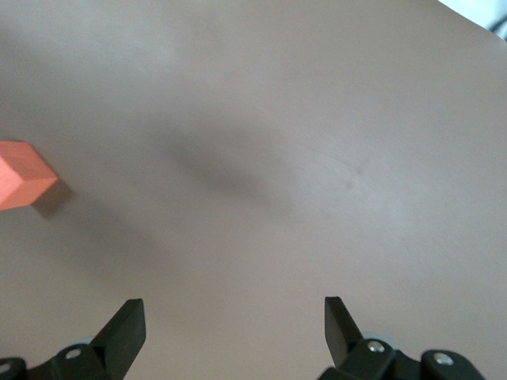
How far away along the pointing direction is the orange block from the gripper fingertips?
19.9 centimeters.
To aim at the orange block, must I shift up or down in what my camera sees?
Up.
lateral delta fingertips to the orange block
25.3 centimeters to the left.
